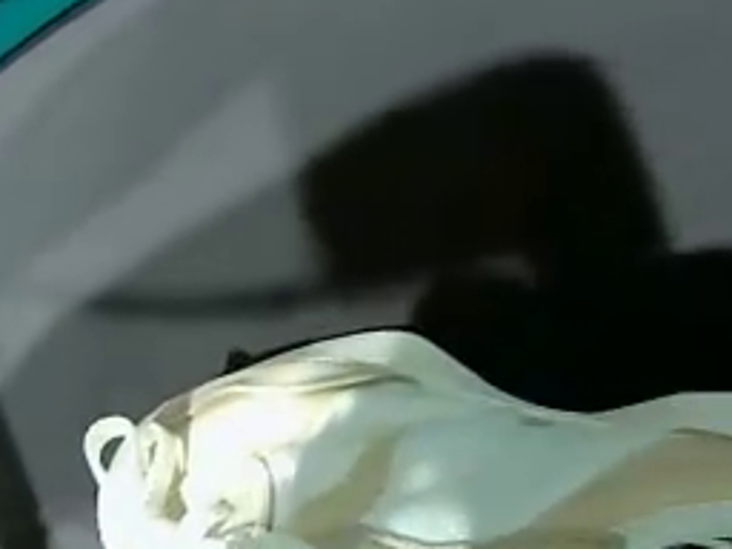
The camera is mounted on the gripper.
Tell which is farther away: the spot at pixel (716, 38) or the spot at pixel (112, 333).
spot at pixel (112, 333)
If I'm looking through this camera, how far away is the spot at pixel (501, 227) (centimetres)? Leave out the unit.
19.1
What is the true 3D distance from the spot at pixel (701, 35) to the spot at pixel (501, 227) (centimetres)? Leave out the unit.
9.2
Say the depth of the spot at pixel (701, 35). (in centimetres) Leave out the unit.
16.2
